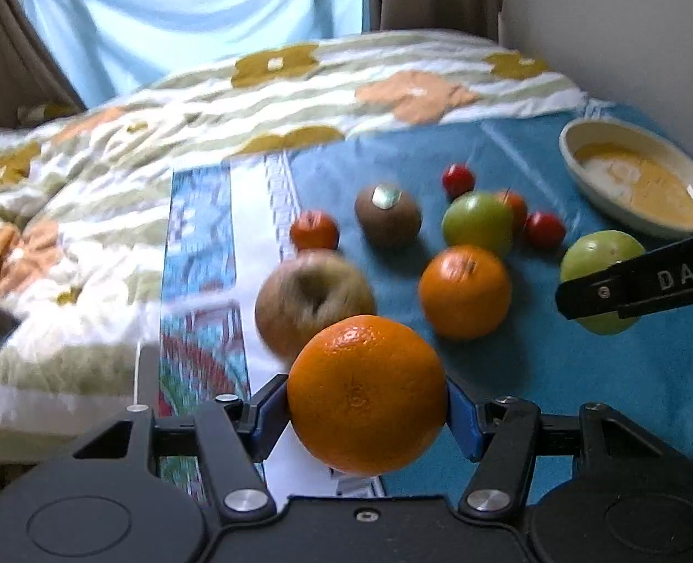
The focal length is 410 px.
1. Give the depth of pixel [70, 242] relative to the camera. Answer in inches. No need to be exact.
27in.
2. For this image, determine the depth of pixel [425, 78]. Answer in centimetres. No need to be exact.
97cm.
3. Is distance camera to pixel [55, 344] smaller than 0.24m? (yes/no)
No.
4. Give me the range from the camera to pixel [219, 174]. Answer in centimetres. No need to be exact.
42cm.
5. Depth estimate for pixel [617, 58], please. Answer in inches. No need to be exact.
35in.
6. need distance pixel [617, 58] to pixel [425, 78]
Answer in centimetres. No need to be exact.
61cm.
